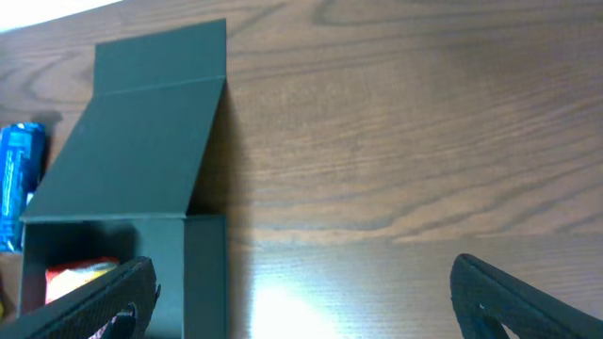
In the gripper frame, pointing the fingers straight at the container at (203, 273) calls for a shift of 10 cm left and 15 cm down.
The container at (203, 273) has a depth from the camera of 30 cm.
